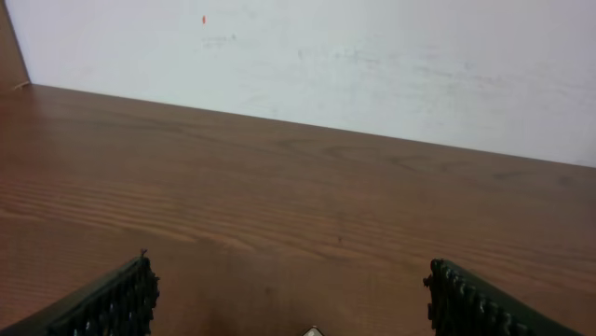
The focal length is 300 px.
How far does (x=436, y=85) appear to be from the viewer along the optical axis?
57.8 cm

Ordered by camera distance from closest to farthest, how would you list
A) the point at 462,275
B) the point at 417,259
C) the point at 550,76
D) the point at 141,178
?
the point at 462,275, the point at 417,259, the point at 141,178, the point at 550,76

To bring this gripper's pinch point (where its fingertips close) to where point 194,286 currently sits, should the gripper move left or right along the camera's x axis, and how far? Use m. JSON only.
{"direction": "left", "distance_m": 0.095}

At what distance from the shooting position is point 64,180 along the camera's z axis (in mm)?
364

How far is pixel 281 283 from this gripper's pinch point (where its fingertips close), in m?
0.207

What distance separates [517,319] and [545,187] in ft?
2.045

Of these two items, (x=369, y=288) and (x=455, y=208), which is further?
(x=455, y=208)

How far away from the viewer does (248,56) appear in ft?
1.821

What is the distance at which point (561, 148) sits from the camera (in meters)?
0.643

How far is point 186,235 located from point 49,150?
261 millimetres

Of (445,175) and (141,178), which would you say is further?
(445,175)

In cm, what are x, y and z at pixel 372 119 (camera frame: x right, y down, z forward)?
(14.7, -9.8, 61.6)

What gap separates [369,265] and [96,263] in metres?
0.265

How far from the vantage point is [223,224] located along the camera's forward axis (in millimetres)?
342

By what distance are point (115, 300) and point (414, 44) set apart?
1.925ft

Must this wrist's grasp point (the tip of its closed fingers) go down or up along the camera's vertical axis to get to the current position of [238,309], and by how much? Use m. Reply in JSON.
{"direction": "down", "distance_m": 0.087}

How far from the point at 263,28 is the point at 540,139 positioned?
61.1cm

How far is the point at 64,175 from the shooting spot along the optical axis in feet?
1.218

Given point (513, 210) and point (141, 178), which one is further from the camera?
point (513, 210)

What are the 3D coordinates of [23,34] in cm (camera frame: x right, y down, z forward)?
(-49.9, -24.1, 54.1)

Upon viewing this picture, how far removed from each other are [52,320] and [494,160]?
0.707 m

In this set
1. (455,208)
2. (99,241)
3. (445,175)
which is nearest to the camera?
(99,241)

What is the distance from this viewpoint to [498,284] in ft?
1.067

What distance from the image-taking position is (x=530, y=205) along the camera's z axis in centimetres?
47.8

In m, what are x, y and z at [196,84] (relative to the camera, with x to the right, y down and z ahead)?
(-0.200, -0.162, 0.584)

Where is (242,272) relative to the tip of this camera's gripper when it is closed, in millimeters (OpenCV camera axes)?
(-55, 66, 197)

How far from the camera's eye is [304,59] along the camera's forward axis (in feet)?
1.826
